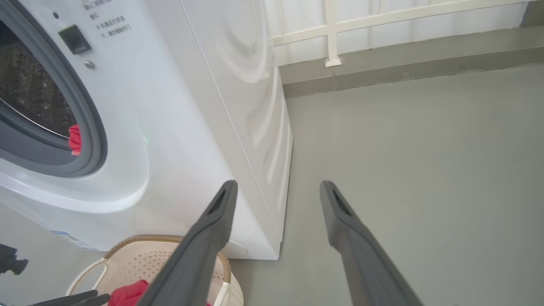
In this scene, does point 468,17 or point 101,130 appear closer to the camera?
point 101,130

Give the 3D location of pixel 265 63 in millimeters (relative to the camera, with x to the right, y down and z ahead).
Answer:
(-10, -187, 426)

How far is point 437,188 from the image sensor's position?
0.474 metres

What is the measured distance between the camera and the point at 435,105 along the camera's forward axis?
2.300 feet

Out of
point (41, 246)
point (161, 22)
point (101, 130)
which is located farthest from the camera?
point (41, 246)

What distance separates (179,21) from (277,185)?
0.346m

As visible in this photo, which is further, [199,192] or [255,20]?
[255,20]

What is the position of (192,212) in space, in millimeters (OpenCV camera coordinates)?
(-122, 91, 325)

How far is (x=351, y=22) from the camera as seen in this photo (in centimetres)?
81.2

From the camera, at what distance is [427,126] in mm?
636

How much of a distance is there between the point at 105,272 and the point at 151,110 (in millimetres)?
372

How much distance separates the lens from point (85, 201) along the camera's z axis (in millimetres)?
380

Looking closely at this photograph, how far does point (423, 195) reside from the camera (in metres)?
0.471

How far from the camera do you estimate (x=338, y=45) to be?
1005 mm

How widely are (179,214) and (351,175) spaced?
17.24 inches

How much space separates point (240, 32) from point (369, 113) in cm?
61.2

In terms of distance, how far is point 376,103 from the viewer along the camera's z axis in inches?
31.45

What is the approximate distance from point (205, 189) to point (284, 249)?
27.2cm

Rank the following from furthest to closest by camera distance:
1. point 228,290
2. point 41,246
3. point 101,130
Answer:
1. point 41,246
2. point 228,290
3. point 101,130

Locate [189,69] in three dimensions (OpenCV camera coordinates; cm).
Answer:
(-7.1, -7.5, 18.0)

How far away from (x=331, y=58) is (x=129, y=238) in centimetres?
97.1

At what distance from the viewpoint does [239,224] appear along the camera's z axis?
32.9cm

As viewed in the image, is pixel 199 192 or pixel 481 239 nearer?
pixel 199 192
